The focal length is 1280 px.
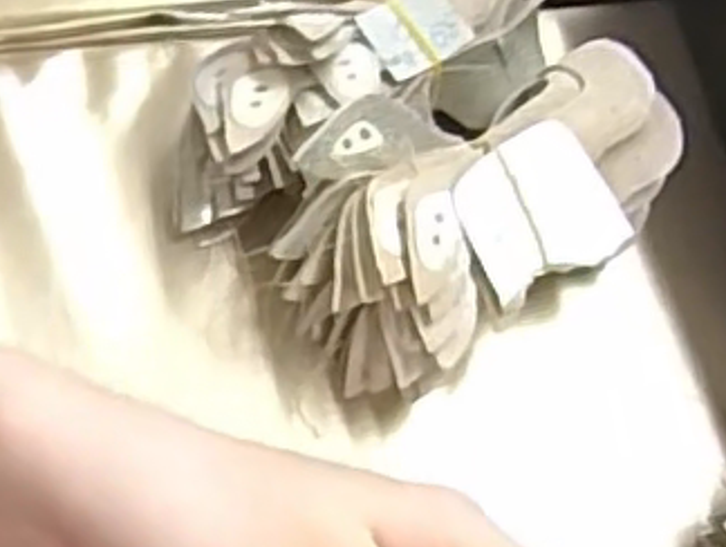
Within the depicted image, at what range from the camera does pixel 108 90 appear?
464 mm

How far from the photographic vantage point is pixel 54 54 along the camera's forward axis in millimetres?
466

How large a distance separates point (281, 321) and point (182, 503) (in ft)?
0.529

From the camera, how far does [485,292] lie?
403 mm

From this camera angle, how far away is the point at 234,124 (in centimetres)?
40.9

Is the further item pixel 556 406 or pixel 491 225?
pixel 556 406

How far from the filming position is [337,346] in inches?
16.71

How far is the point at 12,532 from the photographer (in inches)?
11.02

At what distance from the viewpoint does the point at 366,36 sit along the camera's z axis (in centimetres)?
43.3

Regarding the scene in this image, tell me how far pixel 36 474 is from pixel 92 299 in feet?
0.540

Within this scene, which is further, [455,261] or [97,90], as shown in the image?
[97,90]

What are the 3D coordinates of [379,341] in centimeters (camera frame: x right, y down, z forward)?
(0.5, 2.2, 41.4)

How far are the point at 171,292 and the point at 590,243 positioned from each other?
0.139 meters

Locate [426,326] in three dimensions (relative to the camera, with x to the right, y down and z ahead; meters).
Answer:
(0.019, 0.016, 0.386)

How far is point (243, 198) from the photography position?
431 millimetres

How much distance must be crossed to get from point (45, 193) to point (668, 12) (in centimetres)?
24.7

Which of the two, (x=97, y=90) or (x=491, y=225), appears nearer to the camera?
(x=491, y=225)

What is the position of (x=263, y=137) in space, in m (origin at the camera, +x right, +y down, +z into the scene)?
(-0.032, -0.043, 0.409)

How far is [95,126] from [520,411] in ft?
0.600

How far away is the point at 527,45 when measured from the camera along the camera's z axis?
47.8cm

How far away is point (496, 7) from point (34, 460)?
249mm
